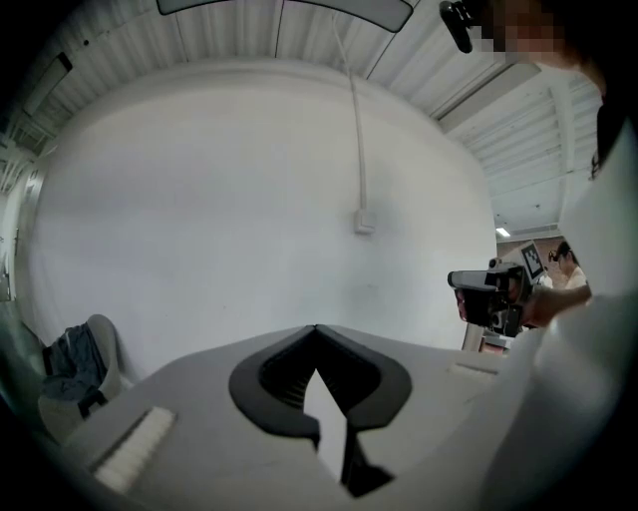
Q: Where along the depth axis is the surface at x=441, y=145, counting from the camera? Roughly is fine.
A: 89cm.
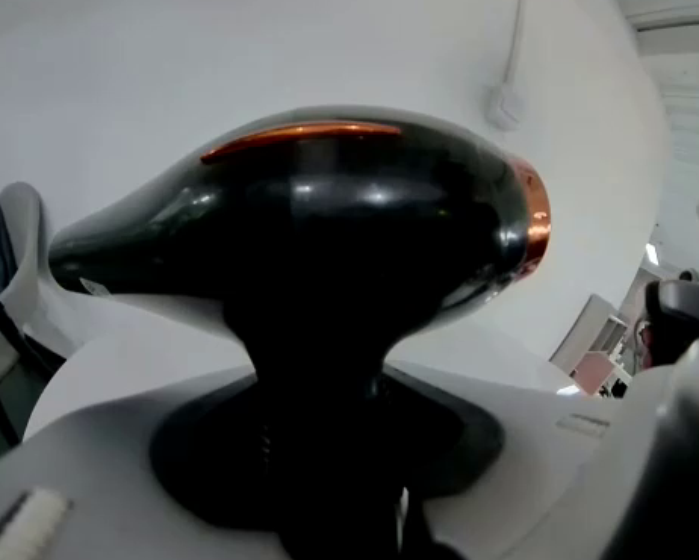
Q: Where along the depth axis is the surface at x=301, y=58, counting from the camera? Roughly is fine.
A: 31cm.
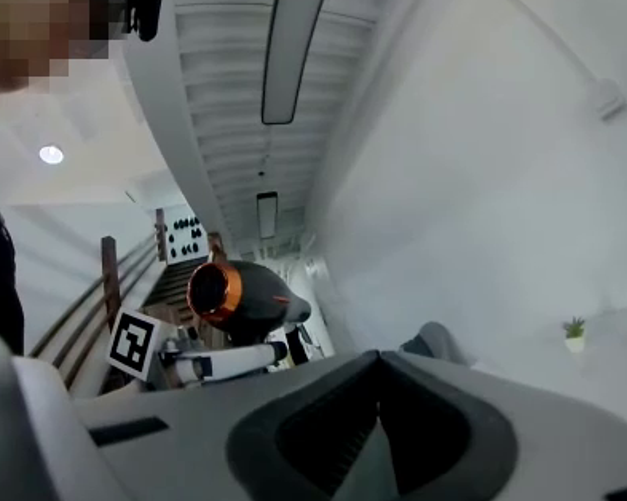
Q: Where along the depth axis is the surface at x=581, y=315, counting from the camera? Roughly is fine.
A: 45cm.
